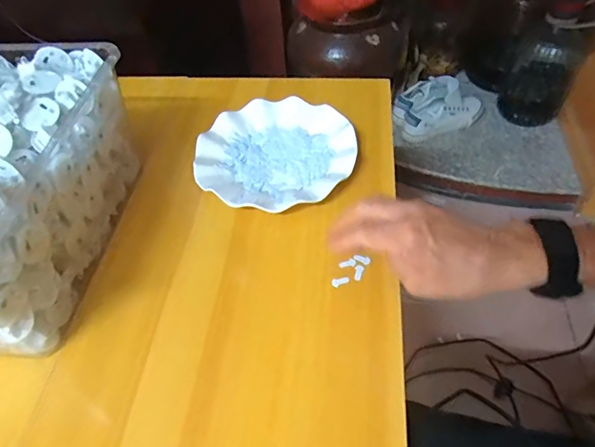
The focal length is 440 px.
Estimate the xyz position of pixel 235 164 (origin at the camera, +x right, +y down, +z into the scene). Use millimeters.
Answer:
(-73, -69, 523)

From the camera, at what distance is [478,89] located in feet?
4.501

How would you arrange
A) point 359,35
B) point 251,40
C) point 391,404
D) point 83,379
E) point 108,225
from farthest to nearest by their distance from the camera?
point 251,40
point 359,35
point 108,225
point 83,379
point 391,404

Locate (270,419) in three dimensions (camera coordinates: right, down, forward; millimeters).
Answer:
(-21, 154, 349)

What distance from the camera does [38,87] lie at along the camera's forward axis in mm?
408

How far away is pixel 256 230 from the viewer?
18.26 inches

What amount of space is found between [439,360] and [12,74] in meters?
0.833

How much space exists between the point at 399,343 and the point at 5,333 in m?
0.318

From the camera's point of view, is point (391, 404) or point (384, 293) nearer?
point (391, 404)

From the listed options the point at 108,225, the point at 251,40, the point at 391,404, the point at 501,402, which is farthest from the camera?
the point at 251,40

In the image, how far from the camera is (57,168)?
37.3cm

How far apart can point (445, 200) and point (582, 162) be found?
12.67 inches

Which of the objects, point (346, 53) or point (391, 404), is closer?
point (391, 404)

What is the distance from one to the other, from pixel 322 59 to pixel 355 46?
0.303 feet

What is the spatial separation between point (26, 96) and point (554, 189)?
110.7cm

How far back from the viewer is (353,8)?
1060 millimetres

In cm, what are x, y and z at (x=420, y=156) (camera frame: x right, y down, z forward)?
(32.3, -17.5, 116.7)

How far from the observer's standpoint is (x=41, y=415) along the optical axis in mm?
377

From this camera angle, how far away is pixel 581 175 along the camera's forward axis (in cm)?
107.0

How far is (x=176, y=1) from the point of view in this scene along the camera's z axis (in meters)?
1.222

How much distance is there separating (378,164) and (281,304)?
21.1cm

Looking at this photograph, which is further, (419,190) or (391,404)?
(419,190)

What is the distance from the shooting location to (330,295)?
413 mm
